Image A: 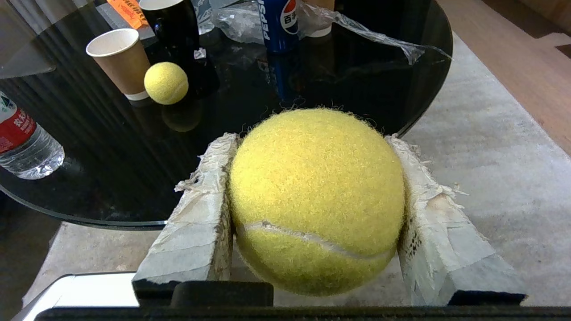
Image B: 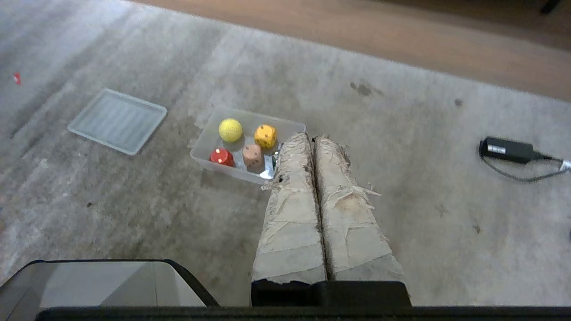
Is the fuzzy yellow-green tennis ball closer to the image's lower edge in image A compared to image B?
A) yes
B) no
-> B
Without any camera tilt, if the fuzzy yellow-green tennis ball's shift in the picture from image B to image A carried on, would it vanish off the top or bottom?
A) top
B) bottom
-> A
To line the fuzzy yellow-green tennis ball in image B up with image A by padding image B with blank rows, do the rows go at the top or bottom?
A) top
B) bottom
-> B
